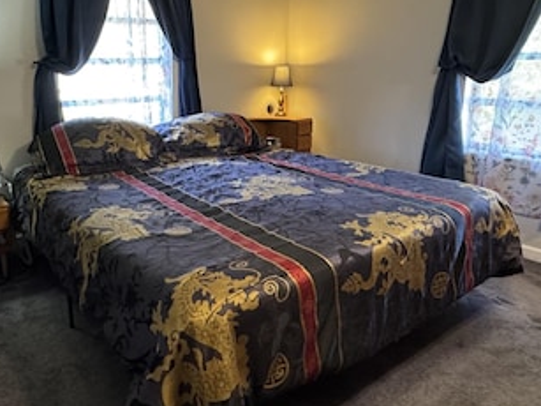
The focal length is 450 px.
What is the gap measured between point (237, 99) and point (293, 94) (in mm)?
679

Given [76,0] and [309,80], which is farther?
[309,80]

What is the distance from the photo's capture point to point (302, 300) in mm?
1600

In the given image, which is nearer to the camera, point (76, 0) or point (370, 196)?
point (370, 196)

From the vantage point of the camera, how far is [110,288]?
1.67 meters

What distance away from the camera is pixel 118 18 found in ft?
11.0

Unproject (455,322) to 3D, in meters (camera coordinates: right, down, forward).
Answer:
(0.92, 0.60, 2.67)

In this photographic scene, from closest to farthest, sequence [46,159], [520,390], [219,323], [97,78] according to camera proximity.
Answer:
[219,323]
[520,390]
[46,159]
[97,78]

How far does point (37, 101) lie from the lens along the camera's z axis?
118 inches

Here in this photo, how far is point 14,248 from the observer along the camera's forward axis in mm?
2714

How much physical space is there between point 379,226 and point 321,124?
2.65 meters

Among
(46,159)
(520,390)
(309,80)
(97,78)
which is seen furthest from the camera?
(309,80)

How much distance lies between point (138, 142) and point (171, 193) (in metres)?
0.75

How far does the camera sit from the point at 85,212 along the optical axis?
2.06m

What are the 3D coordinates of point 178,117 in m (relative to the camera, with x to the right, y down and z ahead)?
(-0.83, -0.76, 3.83)

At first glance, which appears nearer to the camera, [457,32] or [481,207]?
[481,207]

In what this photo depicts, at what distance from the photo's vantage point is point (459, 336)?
255 centimetres

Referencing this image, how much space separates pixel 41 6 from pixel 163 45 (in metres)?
1.06

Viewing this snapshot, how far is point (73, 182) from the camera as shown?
254cm

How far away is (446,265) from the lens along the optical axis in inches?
87.9

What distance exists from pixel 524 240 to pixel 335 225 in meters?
2.19

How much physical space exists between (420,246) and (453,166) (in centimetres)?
184

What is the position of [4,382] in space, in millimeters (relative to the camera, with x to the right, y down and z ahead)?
(-1166, 773, 1867)
